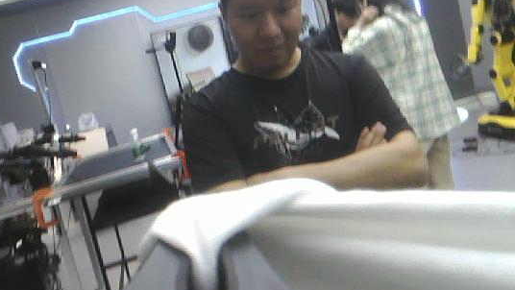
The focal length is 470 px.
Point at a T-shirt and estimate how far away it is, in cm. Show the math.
Pixel: (249, 126)
Endpoints: (184, 136), (385, 87)
Span in pixels = √((385 - 184)² + (136 - 87)²) = 207 px
Actual span ≈ 41.8 cm
Depth = focal length · actual span / span in pixels = 470 · 41.8 / 207 = 94.9 cm
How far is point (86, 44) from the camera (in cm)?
517.0
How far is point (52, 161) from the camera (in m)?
2.65
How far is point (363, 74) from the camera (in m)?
0.97
